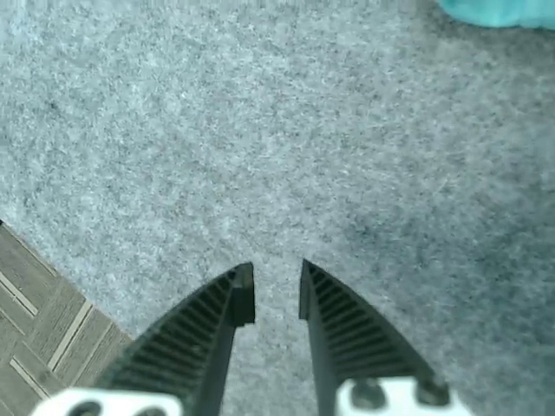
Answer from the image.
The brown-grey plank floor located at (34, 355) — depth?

1154 millimeters

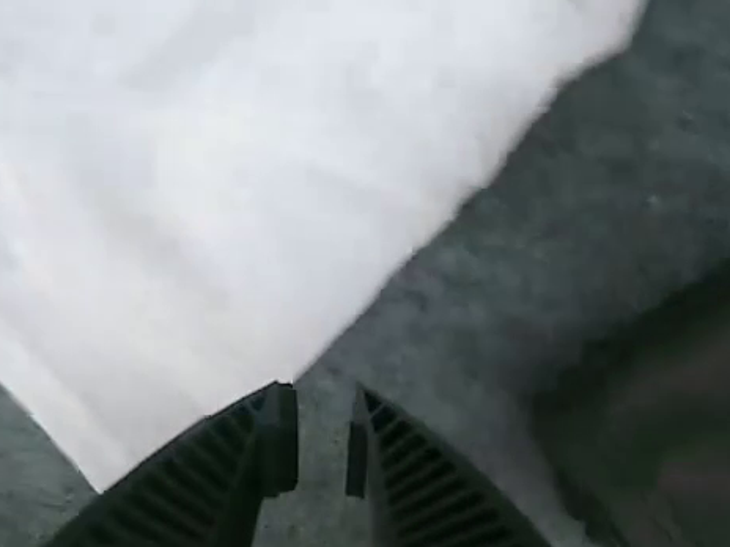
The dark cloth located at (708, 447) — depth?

238 millimeters

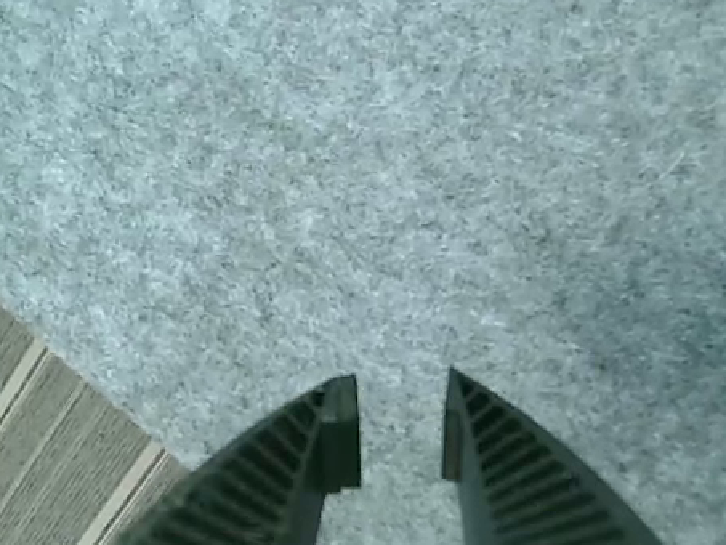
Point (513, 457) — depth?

106 millimeters

